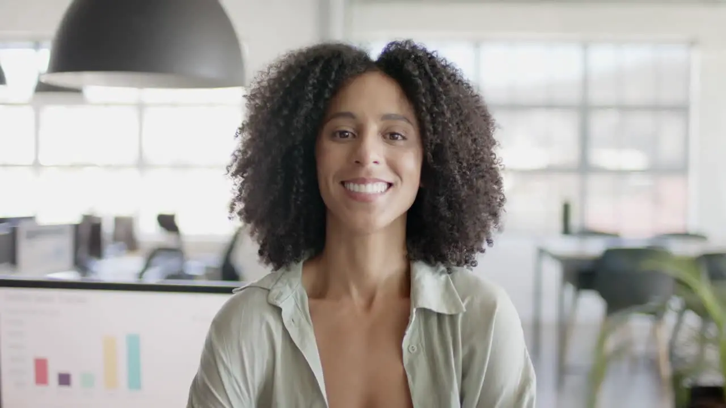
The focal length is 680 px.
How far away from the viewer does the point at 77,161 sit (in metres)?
6.88

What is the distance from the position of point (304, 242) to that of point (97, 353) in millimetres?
495

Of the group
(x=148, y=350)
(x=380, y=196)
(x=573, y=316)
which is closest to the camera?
(x=380, y=196)

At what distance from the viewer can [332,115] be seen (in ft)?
3.56

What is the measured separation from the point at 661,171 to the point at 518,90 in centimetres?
153

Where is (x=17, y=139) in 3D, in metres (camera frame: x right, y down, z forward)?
(-3.50, -0.66, 6.91)

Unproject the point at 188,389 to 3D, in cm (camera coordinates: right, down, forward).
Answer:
(-35, 37, 135)

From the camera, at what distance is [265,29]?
620 centimetres

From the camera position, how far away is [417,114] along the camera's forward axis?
1.09 metres

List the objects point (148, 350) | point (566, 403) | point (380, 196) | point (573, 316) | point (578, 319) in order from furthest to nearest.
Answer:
point (578, 319), point (573, 316), point (566, 403), point (148, 350), point (380, 196)

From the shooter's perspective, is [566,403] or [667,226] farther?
[667,226]

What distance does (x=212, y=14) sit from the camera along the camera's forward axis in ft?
5.63

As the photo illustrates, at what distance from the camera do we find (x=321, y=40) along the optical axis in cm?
130

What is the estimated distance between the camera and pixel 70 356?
134 cm

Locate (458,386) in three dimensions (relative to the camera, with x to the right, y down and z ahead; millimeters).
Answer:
(145, 278, 1038)

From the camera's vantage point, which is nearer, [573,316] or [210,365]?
[210,365]

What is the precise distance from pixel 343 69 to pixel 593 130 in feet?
18.8

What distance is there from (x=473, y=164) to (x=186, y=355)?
67 centimetres

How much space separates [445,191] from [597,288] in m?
3.17

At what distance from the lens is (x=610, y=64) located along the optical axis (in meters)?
6.38

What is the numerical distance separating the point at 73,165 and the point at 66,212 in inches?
19.4

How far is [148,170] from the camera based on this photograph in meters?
6.80
